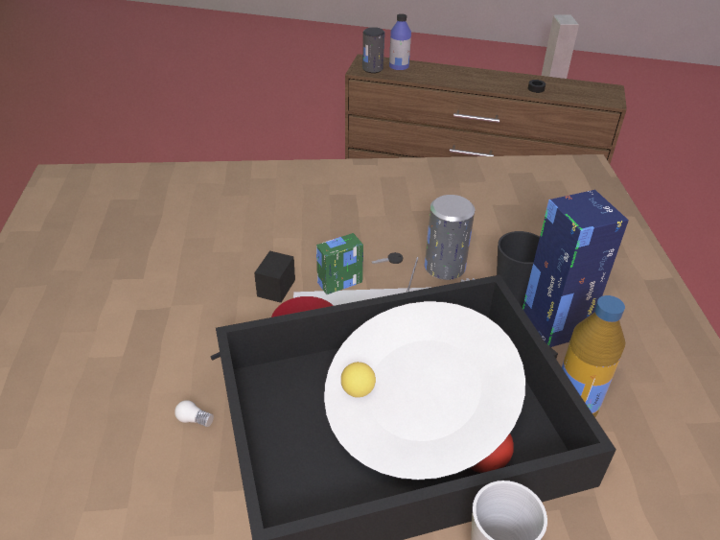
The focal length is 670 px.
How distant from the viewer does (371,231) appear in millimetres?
1147

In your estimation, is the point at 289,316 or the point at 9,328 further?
the point at 9,328

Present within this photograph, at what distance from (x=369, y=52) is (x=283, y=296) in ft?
4.137

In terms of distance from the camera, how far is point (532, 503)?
2.164 ft

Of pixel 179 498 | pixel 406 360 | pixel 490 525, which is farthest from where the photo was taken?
pixel 406 360

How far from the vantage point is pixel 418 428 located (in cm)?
78.5

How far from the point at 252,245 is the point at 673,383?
0.664 m

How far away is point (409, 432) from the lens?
78.4 cm

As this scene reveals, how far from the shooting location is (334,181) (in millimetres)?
1260

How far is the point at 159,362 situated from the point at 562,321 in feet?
1.815

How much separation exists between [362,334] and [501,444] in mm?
225

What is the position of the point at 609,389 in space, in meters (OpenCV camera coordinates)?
(0.332, 0.160, 0.895)

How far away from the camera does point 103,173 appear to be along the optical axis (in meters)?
1.269

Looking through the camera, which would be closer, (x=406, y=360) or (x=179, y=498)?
(x=179, y=498)

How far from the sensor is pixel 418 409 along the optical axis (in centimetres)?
80.1

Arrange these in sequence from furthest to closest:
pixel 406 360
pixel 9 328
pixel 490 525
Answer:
pixel 9 328 → pixel 406 360 → pixel 490 525

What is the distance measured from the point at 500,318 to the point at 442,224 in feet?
0.526

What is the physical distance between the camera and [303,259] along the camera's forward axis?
1088 mm

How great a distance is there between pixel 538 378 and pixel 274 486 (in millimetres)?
357

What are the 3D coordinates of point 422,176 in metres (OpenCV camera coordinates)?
(0.118, -0.179, 1.280)

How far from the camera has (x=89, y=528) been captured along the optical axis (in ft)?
2.421

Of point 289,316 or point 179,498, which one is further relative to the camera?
point 289,316

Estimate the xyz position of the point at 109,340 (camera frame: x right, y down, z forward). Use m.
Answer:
(-0.353, 0.099, 0.949)
